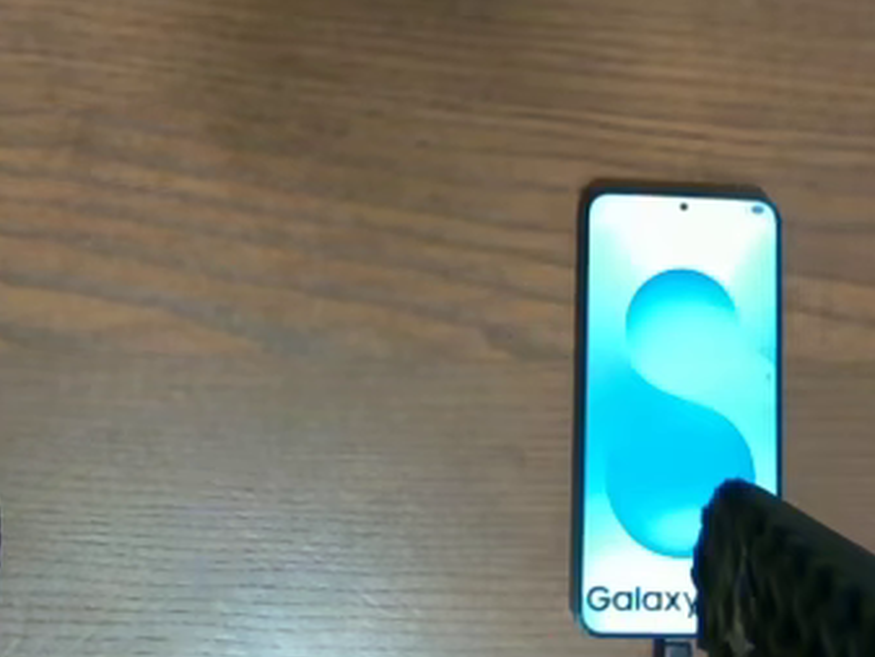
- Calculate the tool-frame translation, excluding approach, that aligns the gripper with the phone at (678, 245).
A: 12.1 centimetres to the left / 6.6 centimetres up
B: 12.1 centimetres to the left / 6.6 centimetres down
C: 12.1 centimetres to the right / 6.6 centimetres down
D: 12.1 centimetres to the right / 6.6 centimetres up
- C
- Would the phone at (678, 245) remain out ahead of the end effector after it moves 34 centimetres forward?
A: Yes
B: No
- B
